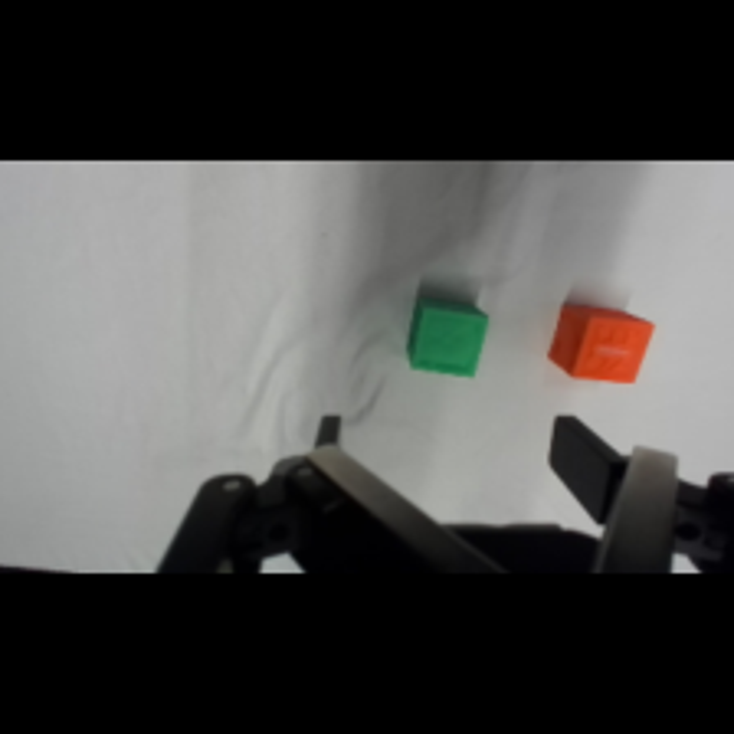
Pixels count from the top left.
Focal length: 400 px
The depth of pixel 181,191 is 35.0cm.
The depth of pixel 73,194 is 35.1cm.
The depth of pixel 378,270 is 37.1cm.
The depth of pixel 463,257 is 36.6cm.
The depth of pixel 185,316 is 38.8cm.
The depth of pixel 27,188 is 35.0cm.
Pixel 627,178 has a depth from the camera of 34.3cm.
